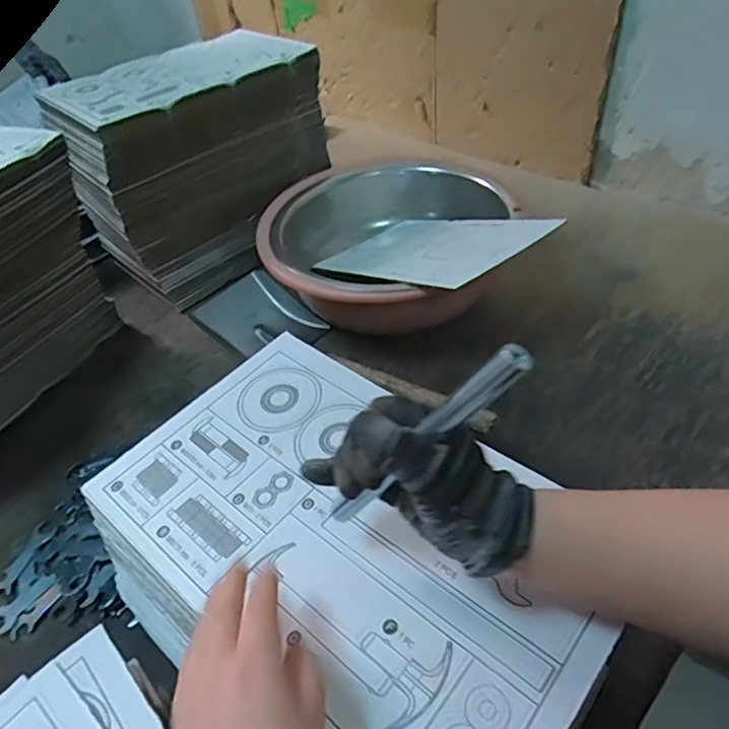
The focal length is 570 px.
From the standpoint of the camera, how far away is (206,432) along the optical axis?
0.49 m

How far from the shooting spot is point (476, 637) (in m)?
0.34

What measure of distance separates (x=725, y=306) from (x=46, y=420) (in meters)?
0.98

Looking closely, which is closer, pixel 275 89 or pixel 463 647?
pixel 463 647

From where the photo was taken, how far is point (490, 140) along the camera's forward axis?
1.18m

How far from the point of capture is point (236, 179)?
35.32 inches

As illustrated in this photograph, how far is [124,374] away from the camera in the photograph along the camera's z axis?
0.83 m

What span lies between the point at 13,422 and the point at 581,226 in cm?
90.8

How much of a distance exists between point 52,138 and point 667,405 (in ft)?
2.74

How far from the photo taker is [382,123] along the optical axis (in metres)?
1.36

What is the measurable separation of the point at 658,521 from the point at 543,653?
10.3cm

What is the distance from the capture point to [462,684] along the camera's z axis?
0.33 metres

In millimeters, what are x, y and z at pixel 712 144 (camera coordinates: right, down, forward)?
(555, -351, 911)

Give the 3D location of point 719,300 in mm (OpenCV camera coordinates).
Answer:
(531, -96, 854)

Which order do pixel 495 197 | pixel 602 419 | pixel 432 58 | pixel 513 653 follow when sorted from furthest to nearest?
1. pixel 432 58
2. pixel 495 197
3. pixel 602 419
4. pixel 513 653

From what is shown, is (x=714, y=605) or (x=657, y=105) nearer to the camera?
(x=714, y=605)

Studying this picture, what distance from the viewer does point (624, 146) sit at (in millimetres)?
1013

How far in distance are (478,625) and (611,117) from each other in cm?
96.2

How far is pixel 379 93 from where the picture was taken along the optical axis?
1.32 metres

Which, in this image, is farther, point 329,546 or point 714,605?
point 329,546

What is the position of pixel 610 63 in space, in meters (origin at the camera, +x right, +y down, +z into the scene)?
(0.406, -0.497, 0.942)

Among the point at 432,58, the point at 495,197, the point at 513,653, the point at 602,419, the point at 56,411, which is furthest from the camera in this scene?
the point at 432,58

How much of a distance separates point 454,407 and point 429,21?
1089 mm
